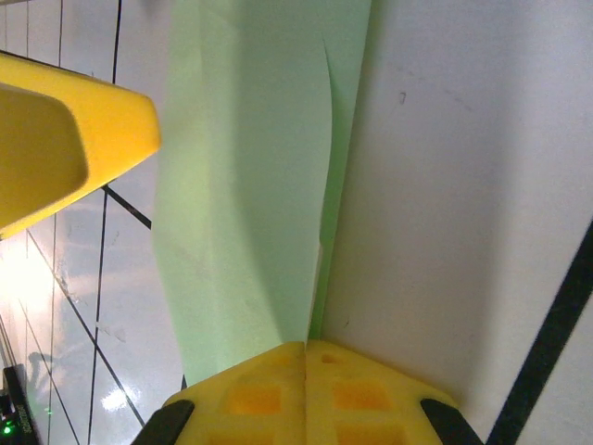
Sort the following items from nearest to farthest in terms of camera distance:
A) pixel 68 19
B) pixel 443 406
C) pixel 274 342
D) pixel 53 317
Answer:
pixel 443 406, pixel 274 342, pixel 68 19, pixel 53 317

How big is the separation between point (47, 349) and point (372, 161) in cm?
35.8

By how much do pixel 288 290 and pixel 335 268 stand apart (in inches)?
0.68

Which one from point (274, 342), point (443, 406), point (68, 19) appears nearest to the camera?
point (443, 406)

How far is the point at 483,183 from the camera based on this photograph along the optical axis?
0.07m

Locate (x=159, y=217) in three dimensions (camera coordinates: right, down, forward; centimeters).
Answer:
(-5.7, -0.4, 15.4)

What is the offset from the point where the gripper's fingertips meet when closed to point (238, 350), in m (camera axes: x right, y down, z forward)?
(-0.021, 0.006, 0.024)

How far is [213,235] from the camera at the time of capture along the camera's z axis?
125mm

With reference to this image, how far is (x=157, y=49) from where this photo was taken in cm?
14.7

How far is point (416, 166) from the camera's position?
7.4 cm

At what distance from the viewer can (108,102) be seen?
0.10m

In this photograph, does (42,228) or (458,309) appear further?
(42,228)

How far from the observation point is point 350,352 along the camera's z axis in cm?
8.2

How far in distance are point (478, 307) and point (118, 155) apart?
9.9 cm

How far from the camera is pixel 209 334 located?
5.12 inches

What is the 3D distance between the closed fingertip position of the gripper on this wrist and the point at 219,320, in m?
0.04

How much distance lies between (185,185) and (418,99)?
0.305 feet

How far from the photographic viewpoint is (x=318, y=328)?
95 mm

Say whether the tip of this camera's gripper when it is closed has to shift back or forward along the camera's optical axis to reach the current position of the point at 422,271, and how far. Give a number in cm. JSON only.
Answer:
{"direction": "back", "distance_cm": 1.9}

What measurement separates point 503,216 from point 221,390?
60mm

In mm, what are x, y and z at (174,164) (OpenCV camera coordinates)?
(-47, -24, 142)

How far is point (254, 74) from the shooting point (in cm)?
10.7

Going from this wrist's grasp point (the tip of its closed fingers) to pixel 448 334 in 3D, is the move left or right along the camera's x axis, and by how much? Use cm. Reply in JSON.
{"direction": "right", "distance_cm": 2.8}

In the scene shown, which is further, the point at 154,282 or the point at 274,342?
the point at 154,282

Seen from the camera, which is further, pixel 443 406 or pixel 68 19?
pixel 68 19

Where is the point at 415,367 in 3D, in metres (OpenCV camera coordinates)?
(0.025, 0.030, 0.077)

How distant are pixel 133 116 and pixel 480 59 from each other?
0.285 feet
